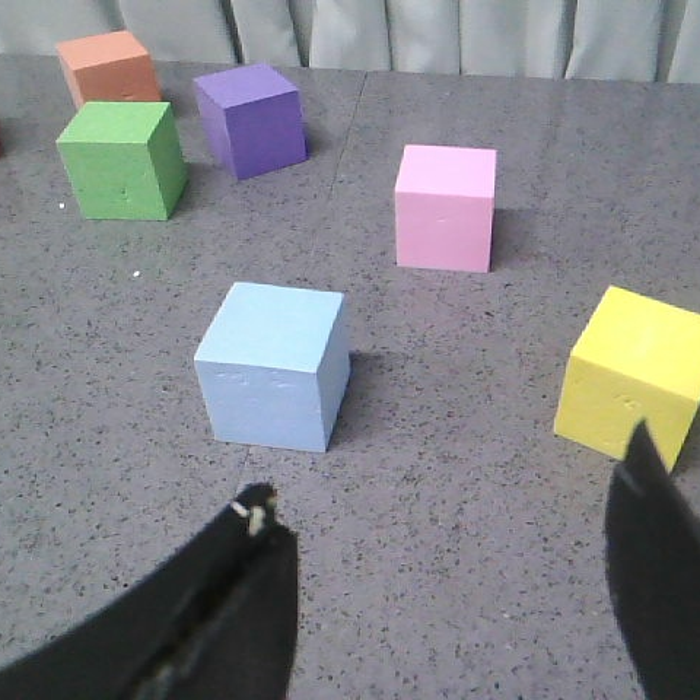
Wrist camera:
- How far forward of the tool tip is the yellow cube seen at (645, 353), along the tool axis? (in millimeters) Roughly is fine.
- 220 millimetres
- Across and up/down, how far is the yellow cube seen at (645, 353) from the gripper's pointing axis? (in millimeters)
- 97 millimetres to the right and 58 millimetres down
